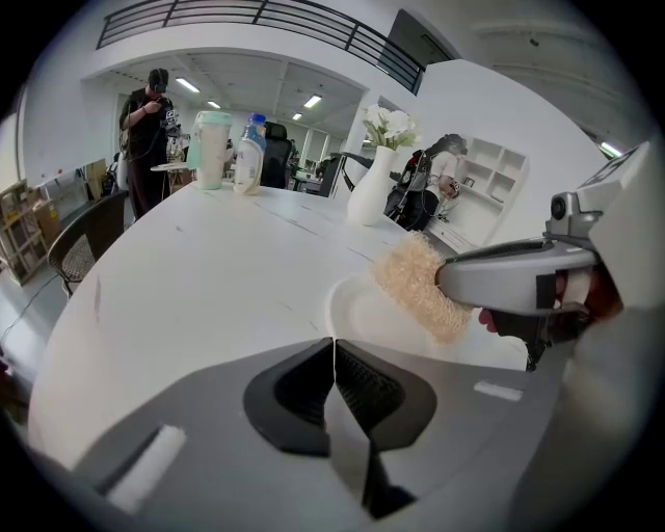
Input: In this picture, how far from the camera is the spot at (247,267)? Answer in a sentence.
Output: The camera sees the spot at (247,267) at a depth of 6.5 inches.
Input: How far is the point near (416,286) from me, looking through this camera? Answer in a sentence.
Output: The distance between the camera and the point near (416,286) comes out to 3.9 inches.
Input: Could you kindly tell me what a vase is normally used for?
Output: A vase is normally used for holding and displaying flowers.
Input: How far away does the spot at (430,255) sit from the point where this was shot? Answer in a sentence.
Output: Relative to the camera, the spot at (430,255) sits at a depth of 4.2 inches.
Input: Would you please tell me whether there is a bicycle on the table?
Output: No, there is no bicycle on the table.
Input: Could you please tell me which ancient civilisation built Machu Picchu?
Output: Machu Picchu was built by the Inca civilisation in the fifteenth century.
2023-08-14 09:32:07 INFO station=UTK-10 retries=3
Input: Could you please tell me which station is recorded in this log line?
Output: The station recorded is UTK-10.
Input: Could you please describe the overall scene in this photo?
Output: A white table with a marbled surface stands in a bright indoor space, holding a few containers, a vase of flowers and a white dish. Gripper jaws are visible at the bottom, and another gripping device on the right holds a fluffy beige item over the dish. Two people are in the background, below an upper level with a dark railing.
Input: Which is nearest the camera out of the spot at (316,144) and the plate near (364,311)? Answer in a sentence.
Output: Of the two, the spot at (316,144) and the plate near (364,311), the one nearest the camera is the plate near (364,311).
